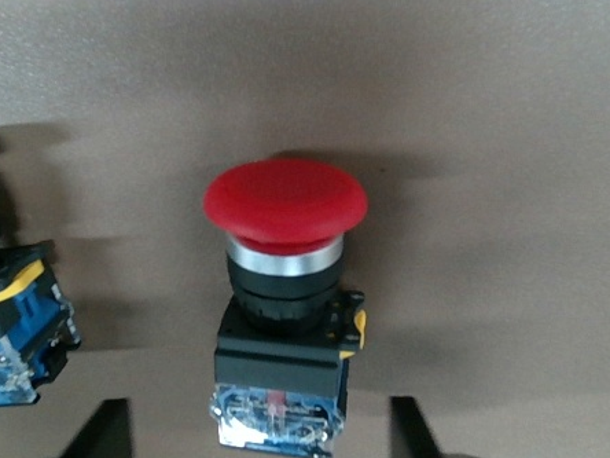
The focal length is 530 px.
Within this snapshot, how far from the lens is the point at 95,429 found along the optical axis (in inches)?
5.26

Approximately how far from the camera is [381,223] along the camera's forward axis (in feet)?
0.500

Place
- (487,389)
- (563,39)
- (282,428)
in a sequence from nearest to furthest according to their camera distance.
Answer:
(563,39)
(282,428)
(487,389)

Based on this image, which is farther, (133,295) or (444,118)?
(133,295)

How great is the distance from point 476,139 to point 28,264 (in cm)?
13.5

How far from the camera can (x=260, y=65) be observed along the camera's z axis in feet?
0.454

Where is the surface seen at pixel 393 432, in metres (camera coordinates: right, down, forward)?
(0.024, 0.055, 0.146)

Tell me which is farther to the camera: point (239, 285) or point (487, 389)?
point (487, 389)

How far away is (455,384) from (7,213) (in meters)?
0.154

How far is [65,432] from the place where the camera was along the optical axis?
0.206 metres

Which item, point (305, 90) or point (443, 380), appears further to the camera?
point (443, 380)

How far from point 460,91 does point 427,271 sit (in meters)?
0.052

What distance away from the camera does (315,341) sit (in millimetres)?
139

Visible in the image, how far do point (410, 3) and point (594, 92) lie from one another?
0.165ft

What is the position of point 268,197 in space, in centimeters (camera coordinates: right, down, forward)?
(-0.9, -0.8, 12.8)

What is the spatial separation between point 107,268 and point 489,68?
0.128m

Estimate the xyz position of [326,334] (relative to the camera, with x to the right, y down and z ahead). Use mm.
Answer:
(6, 28, 141)

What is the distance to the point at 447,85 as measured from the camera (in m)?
0.134

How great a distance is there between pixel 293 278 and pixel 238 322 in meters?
0.026

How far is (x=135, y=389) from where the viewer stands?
19.1cm

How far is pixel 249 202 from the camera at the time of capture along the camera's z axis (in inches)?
4.99

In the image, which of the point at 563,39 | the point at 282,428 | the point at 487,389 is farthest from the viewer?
the point at 487,389

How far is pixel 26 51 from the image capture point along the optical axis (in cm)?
14.5
